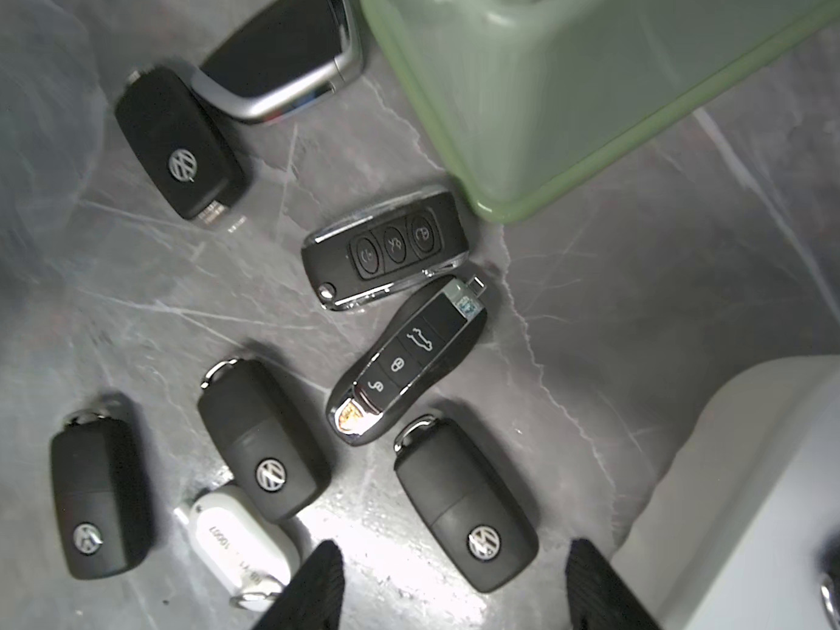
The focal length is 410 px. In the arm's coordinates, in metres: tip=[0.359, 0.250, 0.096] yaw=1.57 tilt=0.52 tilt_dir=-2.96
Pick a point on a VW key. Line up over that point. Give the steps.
VW key: at (466, 512)
Spot straight below the gripper: (458, 476)
Error right in the picture ≈ 0.003 m
Error up in the picture ≈ -0.013 m
Picture right, in the arm's axes = (cos(yaw), sin(yaw)) = (cos(1.57), sin(1.57)) = (0.001, 1.000)
Picture up, in the arm's axes = (-sin(yaw), cos(yaw)) = (-1.000, 0.001)
Move = error right * picture right + error up * picture up = 0.003 * (0.001, 1.000) + (-0.013) * (-1.000, 0.001) = (0.013, 0.003) m
Target = tip + move = (0.359, 0.250) + (0.013, 0.003) = (0.372, 0.253) m
Distance to move = sqrt(0.013^2 + 0.003^2) = 0.013 m
Lined up already (within 0.02 m)? 0.013 < 0.02, so yes
